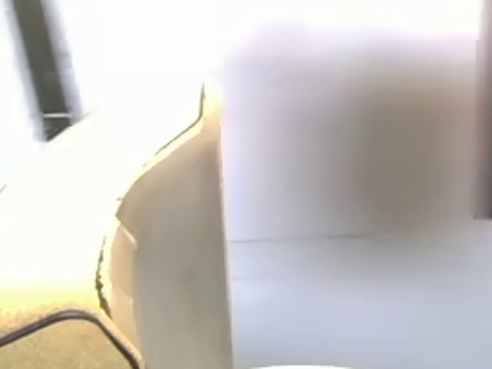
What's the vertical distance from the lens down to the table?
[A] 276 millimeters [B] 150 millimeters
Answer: A
